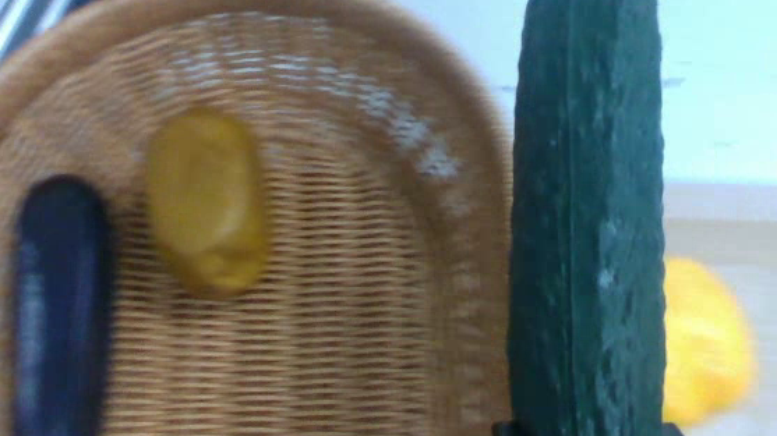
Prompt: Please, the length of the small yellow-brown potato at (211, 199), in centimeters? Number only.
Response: 8.5

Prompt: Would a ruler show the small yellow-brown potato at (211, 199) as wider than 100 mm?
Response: no

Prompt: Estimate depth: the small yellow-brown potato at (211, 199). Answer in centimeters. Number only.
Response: 36.4

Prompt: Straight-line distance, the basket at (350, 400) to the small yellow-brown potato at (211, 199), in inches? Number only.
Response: 4.3

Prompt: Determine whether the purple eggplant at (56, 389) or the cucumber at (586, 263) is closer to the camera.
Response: cucumber

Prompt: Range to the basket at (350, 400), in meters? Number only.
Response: 0.391

